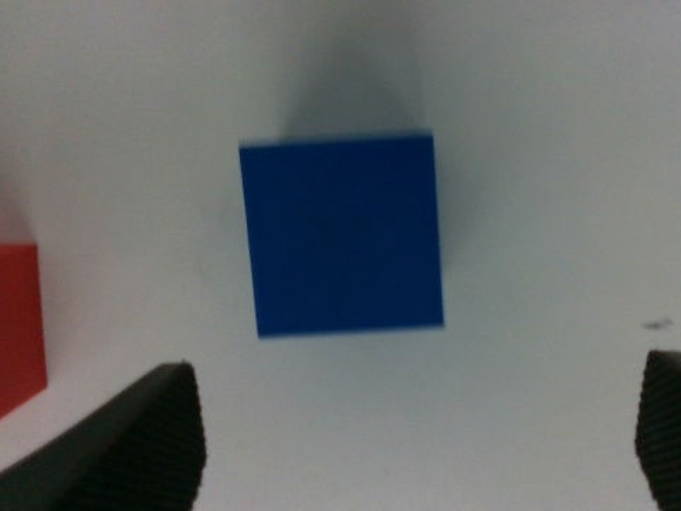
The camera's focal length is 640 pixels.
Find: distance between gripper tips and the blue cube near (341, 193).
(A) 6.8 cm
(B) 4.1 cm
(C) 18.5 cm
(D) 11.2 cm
(A)
